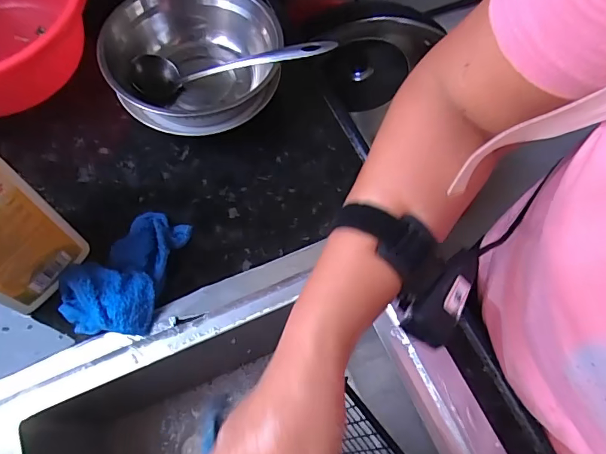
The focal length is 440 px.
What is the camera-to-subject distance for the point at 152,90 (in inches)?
21.20

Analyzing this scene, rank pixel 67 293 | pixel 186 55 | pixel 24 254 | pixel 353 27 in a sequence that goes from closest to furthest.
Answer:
pixel 24 254 → pixel 67 293 → pixel 186 55 → pixel 353 27

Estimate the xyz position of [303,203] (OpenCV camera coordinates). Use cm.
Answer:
(0.0, -2.7, 51.6)

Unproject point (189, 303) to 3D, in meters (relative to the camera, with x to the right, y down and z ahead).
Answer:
(-0.119, 0.081, 0.457)

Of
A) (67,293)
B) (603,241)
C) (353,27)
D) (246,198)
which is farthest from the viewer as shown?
(353,27)

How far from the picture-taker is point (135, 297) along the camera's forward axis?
42.5cm

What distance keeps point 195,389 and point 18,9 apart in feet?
1.879

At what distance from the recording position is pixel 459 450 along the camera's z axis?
42.5cm

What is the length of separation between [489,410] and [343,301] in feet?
0.873

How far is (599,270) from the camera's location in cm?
21.5

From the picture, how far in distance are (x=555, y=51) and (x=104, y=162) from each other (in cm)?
47.3

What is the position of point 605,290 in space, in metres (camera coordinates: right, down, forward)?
(0.145, 0.031, 0.214)

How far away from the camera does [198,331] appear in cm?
44.8

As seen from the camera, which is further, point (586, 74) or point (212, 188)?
point (212, 188)

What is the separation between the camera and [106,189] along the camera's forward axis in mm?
505

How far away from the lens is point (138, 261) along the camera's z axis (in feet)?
1.507

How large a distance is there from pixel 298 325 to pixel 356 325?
36 mm

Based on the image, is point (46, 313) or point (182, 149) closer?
point (46, 313)

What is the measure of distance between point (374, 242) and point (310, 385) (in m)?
0.093

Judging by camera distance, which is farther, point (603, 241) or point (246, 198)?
point (246, 198)

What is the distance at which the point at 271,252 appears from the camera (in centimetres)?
48.7

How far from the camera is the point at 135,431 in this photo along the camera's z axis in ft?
1.831

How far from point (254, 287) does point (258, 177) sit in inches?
5.38
